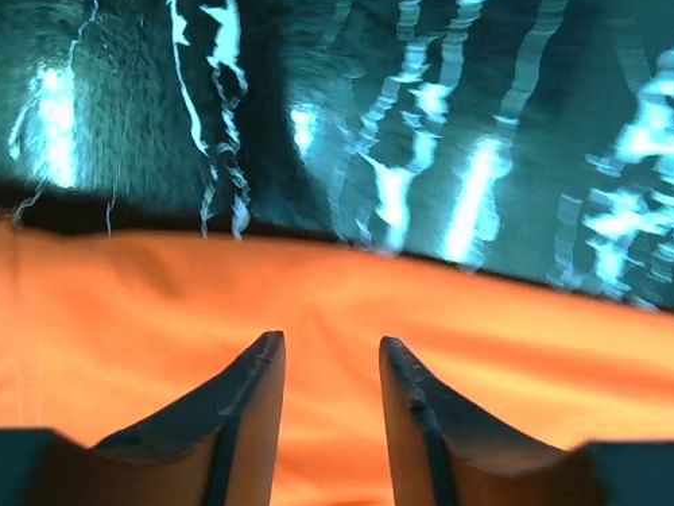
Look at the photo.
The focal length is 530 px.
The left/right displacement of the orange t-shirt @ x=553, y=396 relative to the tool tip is 9.2cm to the right.
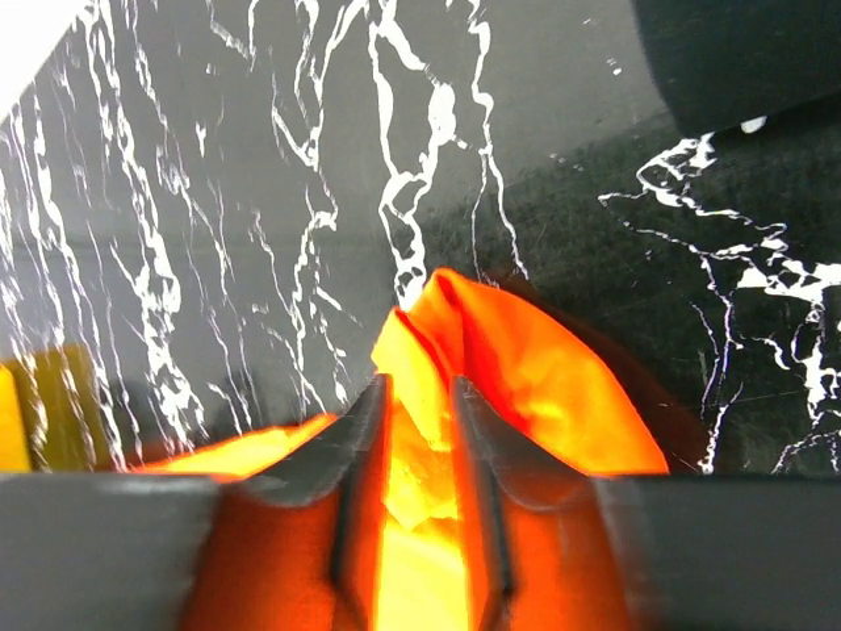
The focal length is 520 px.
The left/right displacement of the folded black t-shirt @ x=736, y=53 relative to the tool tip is 7.6cm to the right.
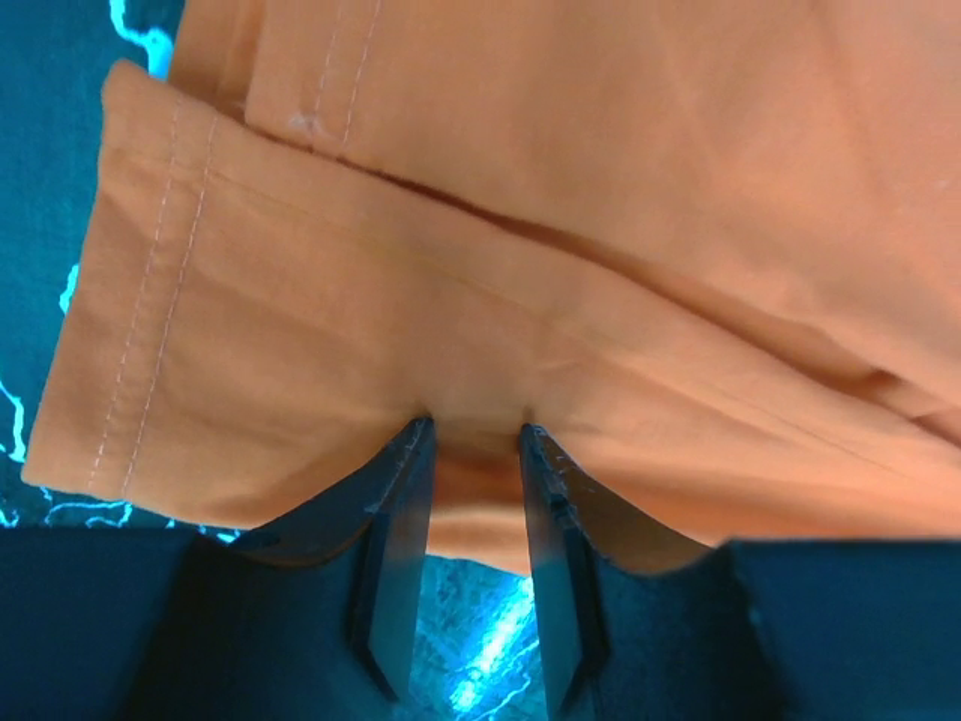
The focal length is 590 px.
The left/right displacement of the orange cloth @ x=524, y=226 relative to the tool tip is 1.1cm to the right.
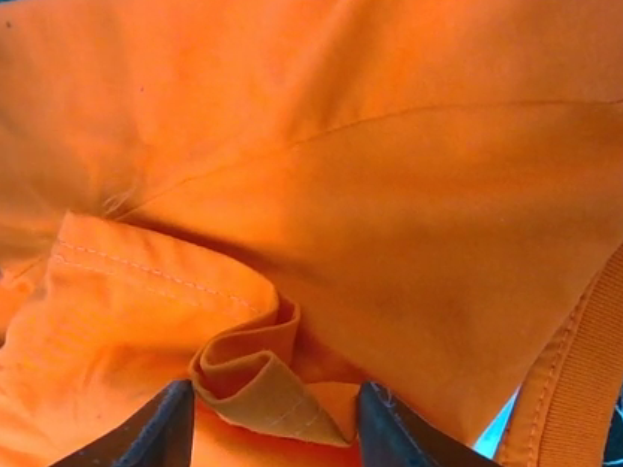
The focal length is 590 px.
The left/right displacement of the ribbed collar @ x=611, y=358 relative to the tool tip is 8.9cm to the right.
